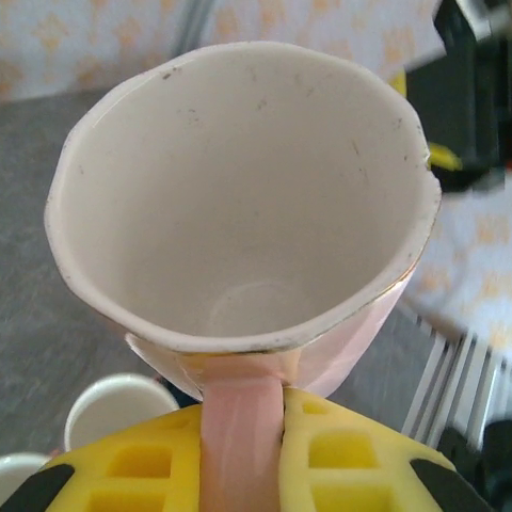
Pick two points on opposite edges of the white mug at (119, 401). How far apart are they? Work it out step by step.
Physical size: about 6.9 cm
Edge pixels: (66, 422), (161, 385)
Apparent size = sqrt((161 - 66)^2 + (422 - 385)^2) = 102 px
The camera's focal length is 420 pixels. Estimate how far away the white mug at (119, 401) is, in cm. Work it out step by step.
Depth = focal length * physical size / apparent size = 420 * 6.9 / 102 = 28.4 cm
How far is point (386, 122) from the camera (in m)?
0.095
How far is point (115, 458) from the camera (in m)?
0.070
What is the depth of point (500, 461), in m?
0.395
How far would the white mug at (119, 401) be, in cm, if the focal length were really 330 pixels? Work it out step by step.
Depth = focal length * physical size / apparent size = 330 * 6.9 / 102 = 22.3 cm
